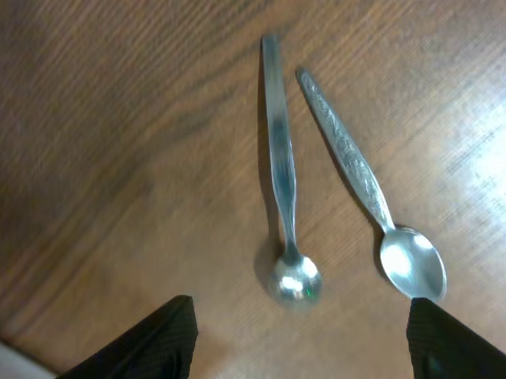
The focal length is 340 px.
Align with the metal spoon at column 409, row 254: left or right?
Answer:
right
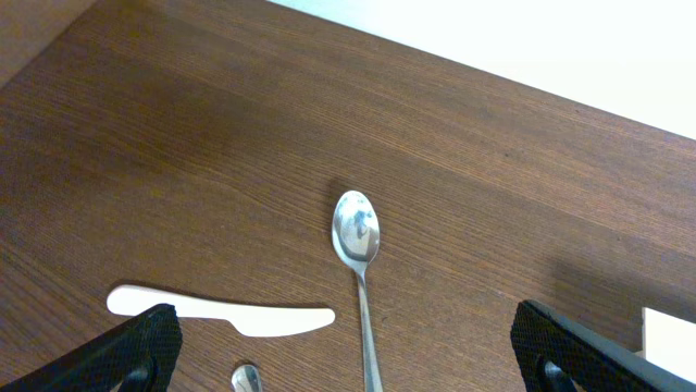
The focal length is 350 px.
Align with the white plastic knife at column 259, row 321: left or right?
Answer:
left
